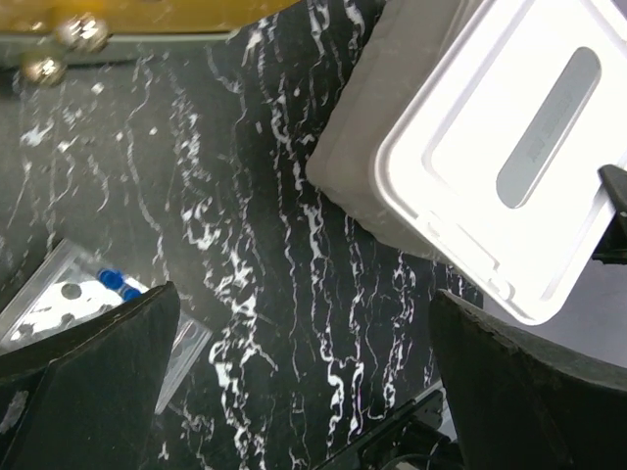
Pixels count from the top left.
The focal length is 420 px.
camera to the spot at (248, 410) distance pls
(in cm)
~43.7 cm
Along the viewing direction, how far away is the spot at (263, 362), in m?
~0.442 m
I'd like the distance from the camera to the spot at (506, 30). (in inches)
~13.6 in
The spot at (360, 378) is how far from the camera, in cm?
~55.6 cm
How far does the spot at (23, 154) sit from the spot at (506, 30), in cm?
~37.6 cm
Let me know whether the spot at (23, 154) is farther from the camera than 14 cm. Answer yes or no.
yes
